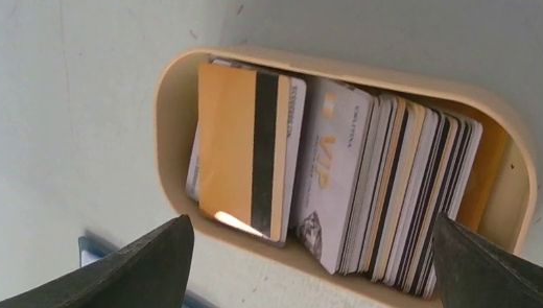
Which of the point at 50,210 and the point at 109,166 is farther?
the point at 50,210

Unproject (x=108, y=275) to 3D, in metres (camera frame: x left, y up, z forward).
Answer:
(0.034, -0.025, 0.096)

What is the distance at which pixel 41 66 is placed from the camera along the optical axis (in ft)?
1.198

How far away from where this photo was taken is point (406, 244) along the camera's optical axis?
19.4 centimetres

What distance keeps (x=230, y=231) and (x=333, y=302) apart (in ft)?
0.261

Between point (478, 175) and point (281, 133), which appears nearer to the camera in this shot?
point (478, 175)

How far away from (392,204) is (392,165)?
1.8 cm

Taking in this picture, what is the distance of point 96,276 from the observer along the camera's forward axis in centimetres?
9.6

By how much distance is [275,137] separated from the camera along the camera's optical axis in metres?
0.220

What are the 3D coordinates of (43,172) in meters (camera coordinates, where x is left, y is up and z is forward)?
(0.193, -0.017, 0.402)

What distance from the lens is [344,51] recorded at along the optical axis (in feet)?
0.749

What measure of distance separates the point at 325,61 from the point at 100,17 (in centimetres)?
17.7

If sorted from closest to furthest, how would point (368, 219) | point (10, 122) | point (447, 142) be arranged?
point (447, 142), point (368, 219), point (10, 122)

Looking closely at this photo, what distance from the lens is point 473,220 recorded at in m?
0.188

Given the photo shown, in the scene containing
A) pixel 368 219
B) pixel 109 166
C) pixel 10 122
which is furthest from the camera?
pixel 10 122

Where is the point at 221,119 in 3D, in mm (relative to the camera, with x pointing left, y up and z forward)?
(25, 17, 235)

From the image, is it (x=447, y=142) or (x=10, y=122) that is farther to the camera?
(x=10, y=122)

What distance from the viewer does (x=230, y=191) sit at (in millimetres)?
244

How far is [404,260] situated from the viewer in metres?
0.197

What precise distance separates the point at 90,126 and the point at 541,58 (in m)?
0.302

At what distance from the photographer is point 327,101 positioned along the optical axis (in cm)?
20.2

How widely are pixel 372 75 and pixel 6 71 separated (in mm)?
329

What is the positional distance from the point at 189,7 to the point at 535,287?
244 mm
